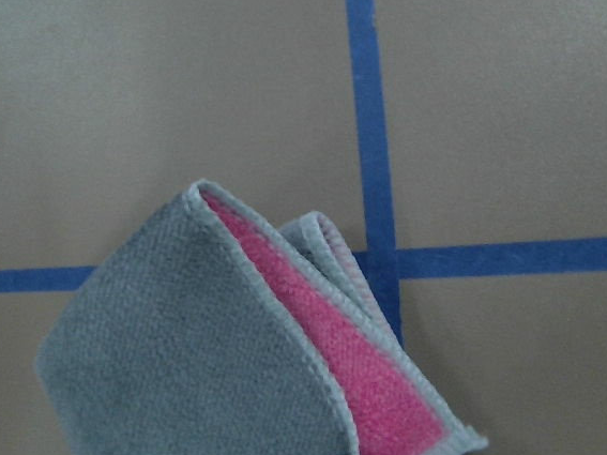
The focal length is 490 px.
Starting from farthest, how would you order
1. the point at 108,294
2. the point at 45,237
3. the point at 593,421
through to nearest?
1. the point at 45,237
2. the point at 108,294
3. the point at 593,421

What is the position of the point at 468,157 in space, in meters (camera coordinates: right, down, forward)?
(0.054, -0.023, 0.160)

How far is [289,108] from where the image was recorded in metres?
0.181

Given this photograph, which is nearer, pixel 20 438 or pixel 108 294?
pixel 108 294

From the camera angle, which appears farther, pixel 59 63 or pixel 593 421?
pixel 59 63

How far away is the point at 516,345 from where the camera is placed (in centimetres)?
15.3

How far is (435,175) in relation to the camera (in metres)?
0.163

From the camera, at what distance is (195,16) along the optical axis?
19.5cm

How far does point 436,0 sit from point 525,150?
0.059 m

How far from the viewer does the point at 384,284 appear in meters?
0.167

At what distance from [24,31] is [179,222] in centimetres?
13.8

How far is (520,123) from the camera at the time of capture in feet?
0.509

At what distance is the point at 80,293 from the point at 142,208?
0.041 meters

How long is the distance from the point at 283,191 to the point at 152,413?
0.301 feet

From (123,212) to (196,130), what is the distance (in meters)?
0.046

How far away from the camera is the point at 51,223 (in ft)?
0.706

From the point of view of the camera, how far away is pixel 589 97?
149mm

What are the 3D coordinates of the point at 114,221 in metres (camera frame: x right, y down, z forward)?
(-0.078, -0.003, 0.205)

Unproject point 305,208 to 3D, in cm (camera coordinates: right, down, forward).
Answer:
(0.1, -0.7, 17.8)

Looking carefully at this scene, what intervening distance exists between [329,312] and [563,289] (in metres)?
0.072

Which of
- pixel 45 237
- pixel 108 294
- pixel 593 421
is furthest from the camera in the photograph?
pixel 45 237

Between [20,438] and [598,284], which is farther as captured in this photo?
[20,438]

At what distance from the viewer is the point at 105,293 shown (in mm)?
174
